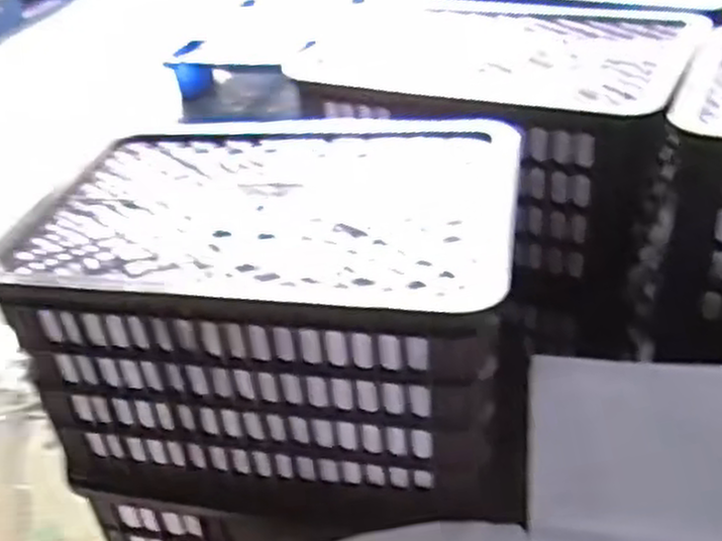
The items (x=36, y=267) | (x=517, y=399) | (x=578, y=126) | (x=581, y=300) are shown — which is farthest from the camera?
(x=581, y=300)

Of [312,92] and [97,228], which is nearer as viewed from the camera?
[97,228]

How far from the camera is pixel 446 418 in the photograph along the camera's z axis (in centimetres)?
72.5

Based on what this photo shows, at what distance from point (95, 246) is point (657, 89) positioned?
668mm

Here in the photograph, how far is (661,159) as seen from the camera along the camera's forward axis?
113.1 cm

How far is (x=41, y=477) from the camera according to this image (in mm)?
1191

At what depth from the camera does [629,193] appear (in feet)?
3.49

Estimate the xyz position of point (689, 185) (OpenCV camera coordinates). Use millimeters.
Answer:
(369, -96, 935)

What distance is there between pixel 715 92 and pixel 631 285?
281mm

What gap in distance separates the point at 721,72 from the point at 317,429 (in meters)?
0.66

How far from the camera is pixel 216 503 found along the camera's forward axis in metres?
0.86

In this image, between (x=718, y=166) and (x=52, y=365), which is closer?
(x=52, y=365)

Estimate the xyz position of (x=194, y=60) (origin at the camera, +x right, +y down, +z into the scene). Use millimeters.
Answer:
(-550, -692, 2596)

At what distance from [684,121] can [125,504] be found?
2.479ft

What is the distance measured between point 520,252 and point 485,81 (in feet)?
0.78

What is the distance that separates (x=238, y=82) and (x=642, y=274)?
1969 mm

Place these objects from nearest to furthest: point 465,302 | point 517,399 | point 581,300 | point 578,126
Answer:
point 465,302 → point 517,399 → point 578,126 → point 581,300

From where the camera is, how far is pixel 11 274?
0.73 metres

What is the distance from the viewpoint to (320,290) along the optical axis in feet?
2.23

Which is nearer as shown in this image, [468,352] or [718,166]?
[468,352]

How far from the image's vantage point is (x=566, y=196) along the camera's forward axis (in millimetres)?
1029

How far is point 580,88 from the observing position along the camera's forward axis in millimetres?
1022

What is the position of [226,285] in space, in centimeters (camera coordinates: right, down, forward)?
(-12.1, 1.3, 70.9)
